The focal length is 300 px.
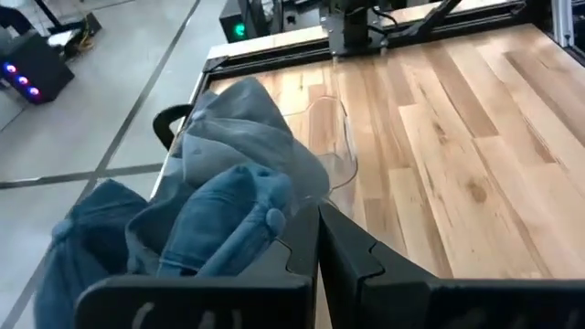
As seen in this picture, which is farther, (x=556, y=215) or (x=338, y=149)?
(x=338, y=149)

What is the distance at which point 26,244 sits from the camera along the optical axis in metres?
1.720

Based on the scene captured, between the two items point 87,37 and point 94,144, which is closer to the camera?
point 94,144

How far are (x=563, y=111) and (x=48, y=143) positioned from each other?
10.322 ft

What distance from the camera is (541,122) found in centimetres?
46.2

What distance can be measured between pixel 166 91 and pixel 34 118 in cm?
136.7

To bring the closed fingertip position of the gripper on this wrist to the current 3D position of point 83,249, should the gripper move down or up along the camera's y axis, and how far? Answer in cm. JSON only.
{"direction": "down", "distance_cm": 4.6}

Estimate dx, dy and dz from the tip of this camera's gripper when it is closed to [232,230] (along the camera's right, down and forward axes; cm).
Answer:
(-6.2, 3.4, 13.8)

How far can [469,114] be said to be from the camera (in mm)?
505

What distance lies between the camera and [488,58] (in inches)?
23.31

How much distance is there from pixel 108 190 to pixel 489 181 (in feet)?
1.548

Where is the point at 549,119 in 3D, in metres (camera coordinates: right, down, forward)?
(0.403, -0.076, 0.463)

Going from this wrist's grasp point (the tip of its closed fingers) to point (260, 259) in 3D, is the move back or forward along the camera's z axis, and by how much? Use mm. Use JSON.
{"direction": "back", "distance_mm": 45}

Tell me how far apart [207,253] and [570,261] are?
0.391 m

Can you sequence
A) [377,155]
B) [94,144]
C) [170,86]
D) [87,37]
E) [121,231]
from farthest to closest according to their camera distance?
[87,37], [170,86], [94,144], [377,155], [121,231]

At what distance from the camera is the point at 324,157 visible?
1.668 feet

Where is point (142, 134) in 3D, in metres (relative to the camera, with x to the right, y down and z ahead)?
(-1.161, -0.245, 2.239)

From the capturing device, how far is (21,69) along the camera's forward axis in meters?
2.675

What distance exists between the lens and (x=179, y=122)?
63.8 centimetres

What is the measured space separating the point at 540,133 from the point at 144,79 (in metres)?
3.128

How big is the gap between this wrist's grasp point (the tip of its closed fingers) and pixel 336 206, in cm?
32.5

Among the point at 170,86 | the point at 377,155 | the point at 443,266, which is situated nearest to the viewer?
the point at 443,266

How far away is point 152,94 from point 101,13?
10.685ft

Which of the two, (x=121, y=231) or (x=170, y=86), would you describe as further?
(x=170, y=86)

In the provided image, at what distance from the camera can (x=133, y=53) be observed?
131.20 inches

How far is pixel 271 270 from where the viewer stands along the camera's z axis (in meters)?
0.060

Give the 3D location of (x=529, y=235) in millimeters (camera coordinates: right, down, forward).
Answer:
(285, 83, 355)
